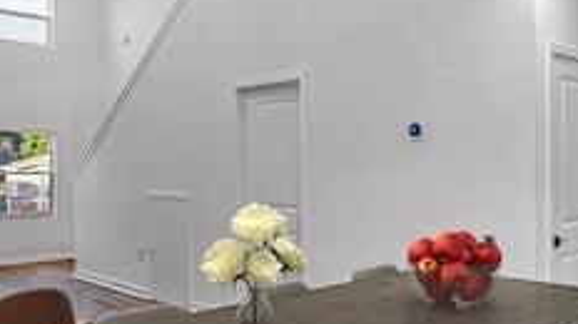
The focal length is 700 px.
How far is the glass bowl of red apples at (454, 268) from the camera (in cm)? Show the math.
Edges: (406, 258), (502, 258)
Actual size ≈ 31.8 cm
Size in pixels = 502 − 406 = 96 px
Distance = focal length × actual size ÷ size in pixels = 700 × 31.8 ÷ 96 = 231.9 cm
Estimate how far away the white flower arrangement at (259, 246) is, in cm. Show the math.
Edges: (201, 260), (306, 260)
Actual size ≈ 25.7 cm
Size in pixels = 306 − 201 = 105 px
Distance = focal length × actual size ÷ size in pixels = 700 × 25.7 ÷ 105 = 171.3 cm
